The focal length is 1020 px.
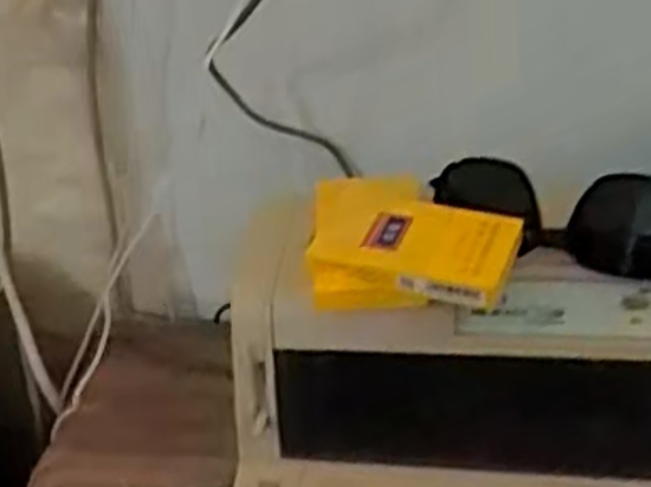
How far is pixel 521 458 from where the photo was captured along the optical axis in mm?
568

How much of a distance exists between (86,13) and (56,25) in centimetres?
2.5

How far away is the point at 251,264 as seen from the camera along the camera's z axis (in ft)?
2.72

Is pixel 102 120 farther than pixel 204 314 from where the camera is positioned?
No

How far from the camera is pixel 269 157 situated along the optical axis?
2.454ft

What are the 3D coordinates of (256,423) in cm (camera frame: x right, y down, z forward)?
(-4.0, 10.3, 58.2)

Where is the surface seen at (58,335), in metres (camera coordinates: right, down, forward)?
(-0.238, 0.082, 0.908)

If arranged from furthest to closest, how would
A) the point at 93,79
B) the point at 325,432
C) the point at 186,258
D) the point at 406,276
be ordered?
the point at 186,258 > the point at 93,79 > the point at 325,432 > the point at 406,276

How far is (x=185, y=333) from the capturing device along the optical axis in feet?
2.78

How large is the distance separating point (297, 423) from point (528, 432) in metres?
0.13

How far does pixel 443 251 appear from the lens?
0.53 metres

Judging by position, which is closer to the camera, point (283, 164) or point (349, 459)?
point (349, 459)

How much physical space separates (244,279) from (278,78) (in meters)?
0.21

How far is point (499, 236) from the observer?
0.53m

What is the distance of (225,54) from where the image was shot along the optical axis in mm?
626

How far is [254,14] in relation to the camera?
588 millimetres

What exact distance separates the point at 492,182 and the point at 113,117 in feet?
1.02

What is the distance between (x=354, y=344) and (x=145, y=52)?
27.9 centimetres

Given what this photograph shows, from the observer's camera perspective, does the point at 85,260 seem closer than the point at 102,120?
No

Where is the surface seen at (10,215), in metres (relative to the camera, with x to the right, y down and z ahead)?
(-0.260, -0.023, 0.840)

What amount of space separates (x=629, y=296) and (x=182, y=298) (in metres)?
0.42

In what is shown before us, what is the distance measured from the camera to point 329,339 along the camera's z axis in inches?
21.85

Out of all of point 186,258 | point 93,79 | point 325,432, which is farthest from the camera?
point 186,258
